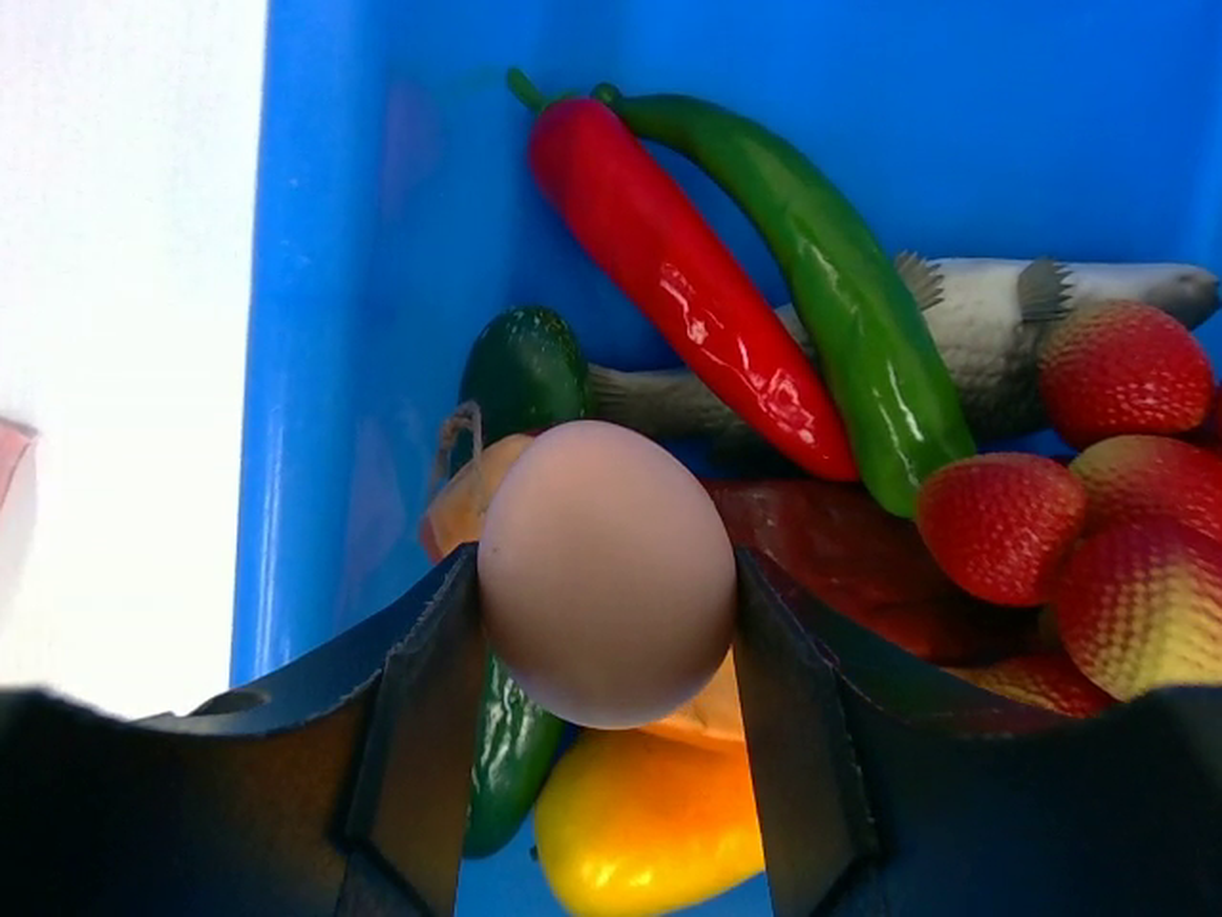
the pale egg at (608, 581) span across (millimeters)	45
